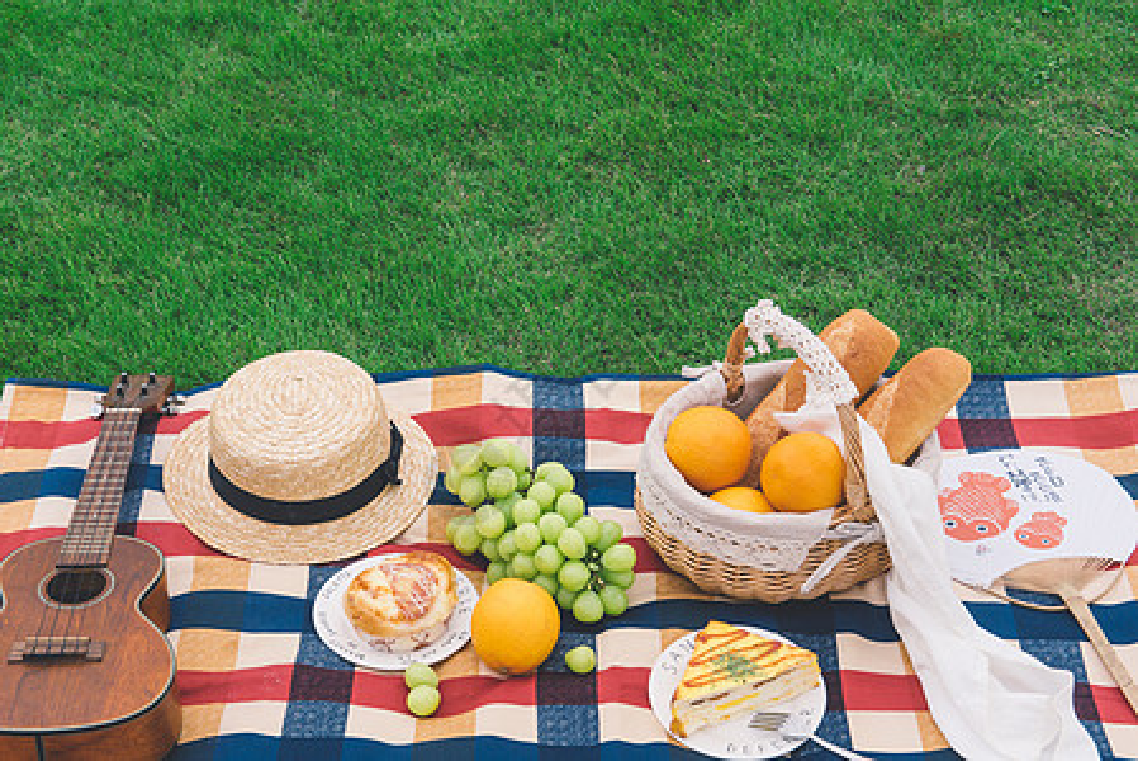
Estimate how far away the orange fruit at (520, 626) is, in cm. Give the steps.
Edges: (515, 578), (515, 675)
Actual size ≈ 19.2 cm
Apparent size = 675 - 578 = 97 px
Focal length ≈ 1070 px
Depth = focal length · actual size / apparent size = 1070 · 19.2 / 97 = 211.8 cm
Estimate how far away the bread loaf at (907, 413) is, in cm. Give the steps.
Edges: (964, 356), (881, 440)
Actual size ≈ 24.6 cm
Apparent size = √((964 - 881)² + (440 - 356)²) = 118 px
Depth = focal length · actual size / apparent size = 1070 · 24.6 / 118 = 223.1 cm
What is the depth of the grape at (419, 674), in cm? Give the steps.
Edges: (403, 676), (438, 676)
Actual size ≈ 7.0 cm
Apparent size = 438 - 403 = 35 px
Depth = focal length · actual size / apparent size = 1070 · 7.0 / 35 = 214.0 cm
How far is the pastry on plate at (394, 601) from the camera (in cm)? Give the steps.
Edges: (343, 600), (457, 600)
Actual size ≈ 23.2 cm
Apparent size = 457 - 343 = 114 px
Depth = focal length · actual size / apparent size = 1070 · 23.2 / 114 = 217.8 cm
